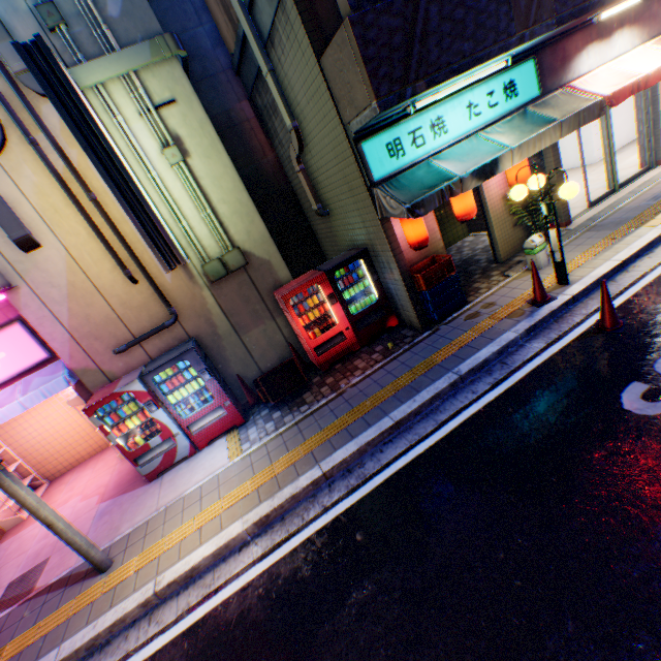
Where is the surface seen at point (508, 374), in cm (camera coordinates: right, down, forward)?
(293, 72, 543)

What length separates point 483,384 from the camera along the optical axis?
17.9 feet

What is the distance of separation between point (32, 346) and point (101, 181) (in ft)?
12.1

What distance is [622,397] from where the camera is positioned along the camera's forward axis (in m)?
4.21

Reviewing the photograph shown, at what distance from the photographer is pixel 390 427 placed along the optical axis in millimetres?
5332

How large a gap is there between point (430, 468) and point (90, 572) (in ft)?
19.0

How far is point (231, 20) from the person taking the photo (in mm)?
7508

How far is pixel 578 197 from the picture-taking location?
1030 centimetres

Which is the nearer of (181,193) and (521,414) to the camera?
(521,414)

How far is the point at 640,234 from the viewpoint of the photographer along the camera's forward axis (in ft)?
22.6

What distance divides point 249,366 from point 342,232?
4.12 metres

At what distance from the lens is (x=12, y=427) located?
880 cm

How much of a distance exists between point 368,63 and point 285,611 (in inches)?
283

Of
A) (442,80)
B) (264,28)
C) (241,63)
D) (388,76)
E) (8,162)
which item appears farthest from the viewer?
(241,63)

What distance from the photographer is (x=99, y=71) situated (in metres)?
5.79

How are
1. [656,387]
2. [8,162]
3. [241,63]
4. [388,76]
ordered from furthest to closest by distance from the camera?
[241,63], [8,162], [388,76], [656,387]

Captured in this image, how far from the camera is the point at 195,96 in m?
6.53

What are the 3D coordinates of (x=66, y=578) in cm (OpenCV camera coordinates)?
(-444, 418, 556)

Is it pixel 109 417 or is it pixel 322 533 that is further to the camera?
pixel 109 417

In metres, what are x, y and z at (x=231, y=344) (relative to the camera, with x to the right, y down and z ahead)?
(-2.34, 0.33, 7.85)

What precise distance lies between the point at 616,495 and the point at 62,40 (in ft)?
33.8

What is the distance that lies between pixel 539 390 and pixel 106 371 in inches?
321

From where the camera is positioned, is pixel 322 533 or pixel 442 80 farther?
pixel 442 80
